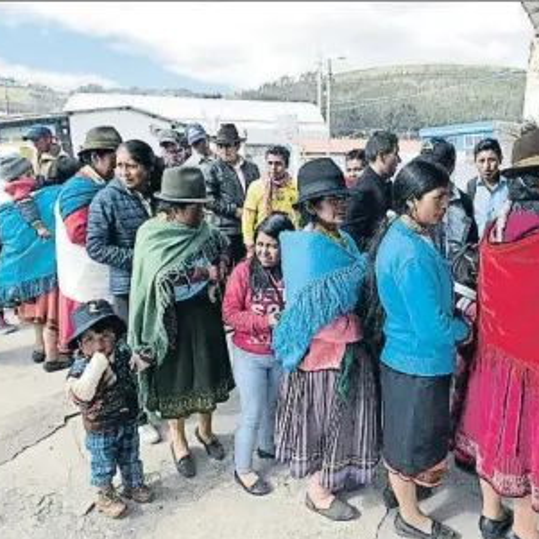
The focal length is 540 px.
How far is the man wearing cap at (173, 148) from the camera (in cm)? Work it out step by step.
Endpoints: (169, 128), (174, 166)
Actual size: about 37.2 cm
Apparent size = sqrt((174 - 169)^2 + (166 - 128)^2) = 38 px
Distance from the camera = focal length * actual size / apparent size = 540 * 37.2 / 38 = 528.6 cm
